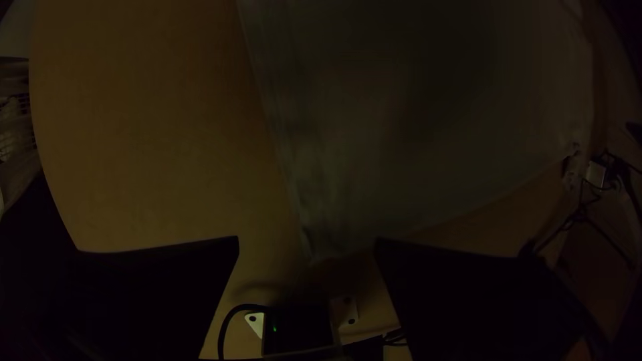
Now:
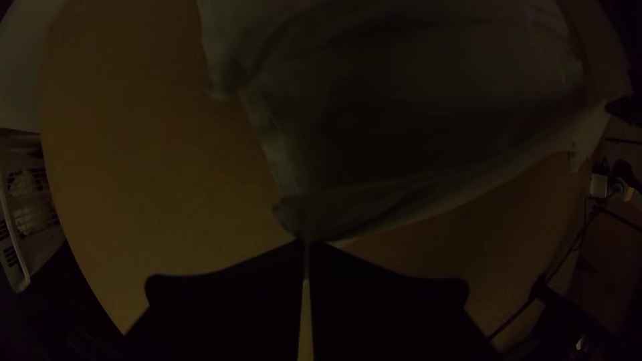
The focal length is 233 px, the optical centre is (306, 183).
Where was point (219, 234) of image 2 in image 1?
[172, 83]
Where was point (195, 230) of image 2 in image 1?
[149, 82]
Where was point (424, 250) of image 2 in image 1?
[409, 139]
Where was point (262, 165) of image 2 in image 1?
[232, 10]
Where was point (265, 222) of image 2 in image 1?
[223, 68]
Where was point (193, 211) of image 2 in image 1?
[152, 61]
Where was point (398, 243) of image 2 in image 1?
[378, 119]
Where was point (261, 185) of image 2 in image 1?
[226, 29]
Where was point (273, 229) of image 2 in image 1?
[230, 76]
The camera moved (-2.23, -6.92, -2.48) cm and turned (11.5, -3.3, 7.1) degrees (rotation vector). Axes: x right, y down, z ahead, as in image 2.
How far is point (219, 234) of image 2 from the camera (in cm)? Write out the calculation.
Match in image 1: (172, 83)
Lens distortion: too large to triangulate
Estimated depth ≈ 16.8 cm
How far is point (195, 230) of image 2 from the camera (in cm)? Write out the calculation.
Match in image 1: (149, 82)
Lens distortion: too large to triangulate
Estimated depth ≈ 16.7 cm
